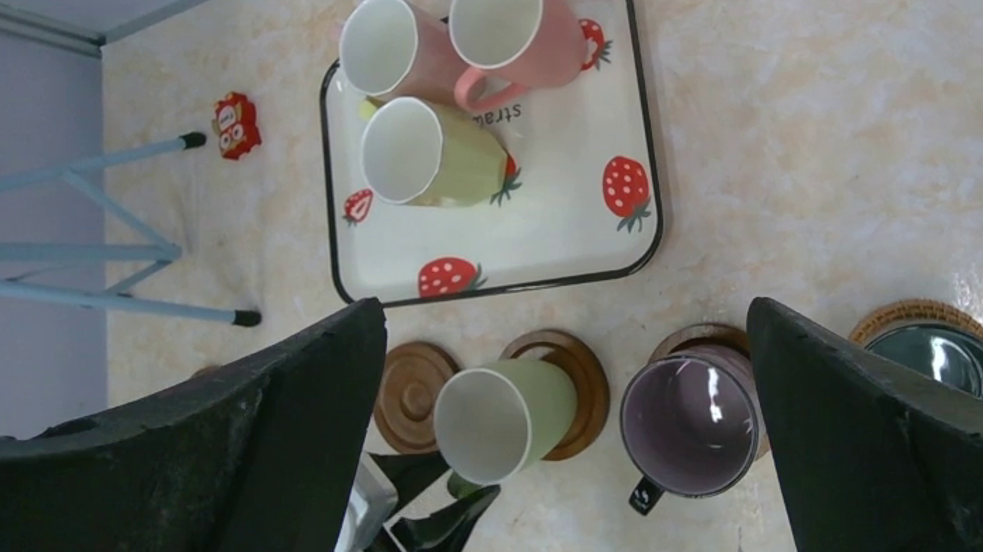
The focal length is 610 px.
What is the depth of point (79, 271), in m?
0.82
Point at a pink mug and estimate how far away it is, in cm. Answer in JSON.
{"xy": [505, 2], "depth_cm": 46.9}
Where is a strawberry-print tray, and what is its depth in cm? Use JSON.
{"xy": [567, 229], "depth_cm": 52.8}
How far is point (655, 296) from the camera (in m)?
0.49
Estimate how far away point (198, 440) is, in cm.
7.4
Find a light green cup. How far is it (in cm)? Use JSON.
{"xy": [501, 418], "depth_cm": 46.6}
